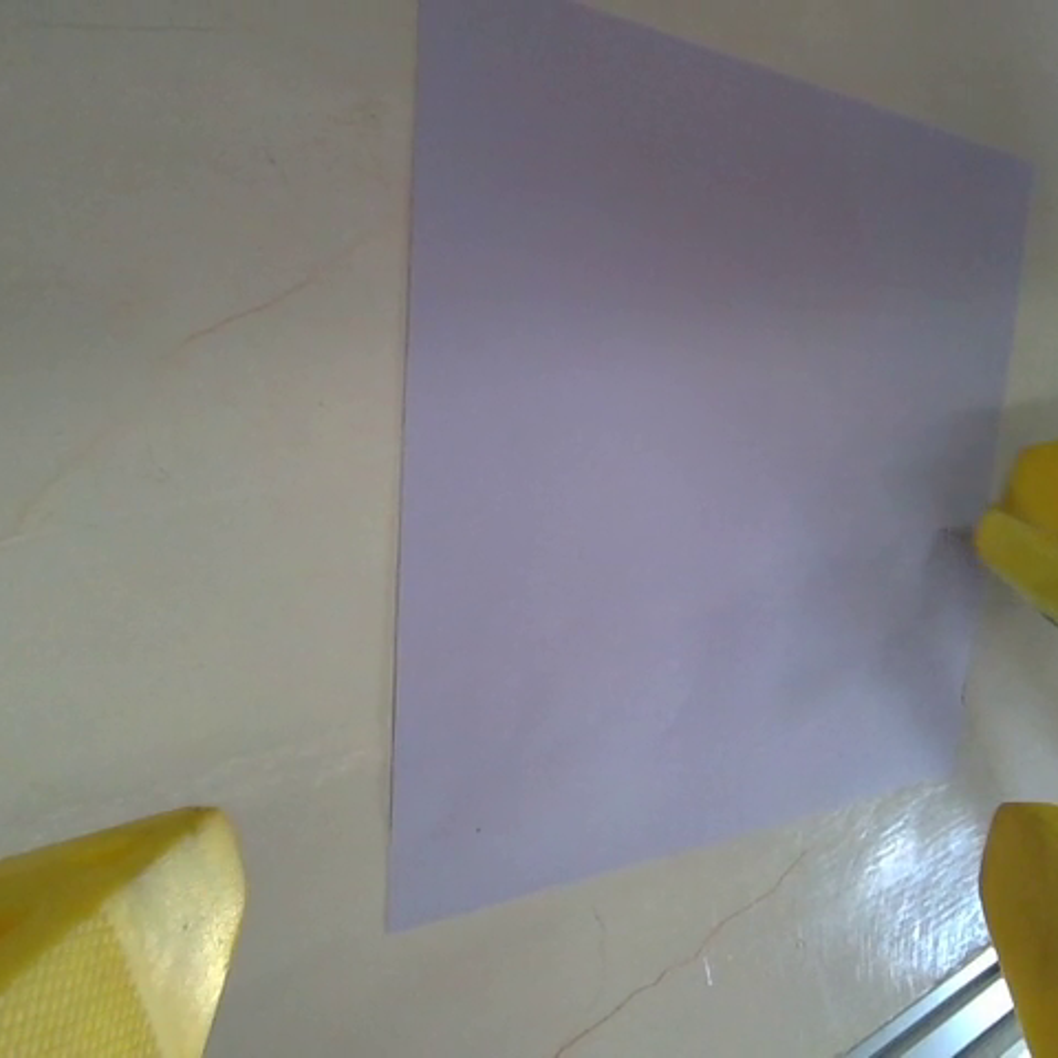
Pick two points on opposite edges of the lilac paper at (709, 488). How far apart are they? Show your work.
Actual size ~ 19.5 cm
Edge pixels: (697, 842), (725, 58)
Apparent size = sqrt((725 - 697)**2 + (842 - 58)**2) = 784 px
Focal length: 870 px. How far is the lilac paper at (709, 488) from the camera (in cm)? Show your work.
Distance from the camera = focal length * actual size / apparent size = 870 * 19.5 / 784 = 21.6 cm
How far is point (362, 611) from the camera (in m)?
0.172
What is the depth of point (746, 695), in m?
0.234
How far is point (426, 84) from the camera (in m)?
0.160
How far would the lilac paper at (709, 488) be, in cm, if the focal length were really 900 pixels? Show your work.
Distance from the camera = focal length * actual size / apparent size = 900 * 19.5 / 784 = 22.4 cm
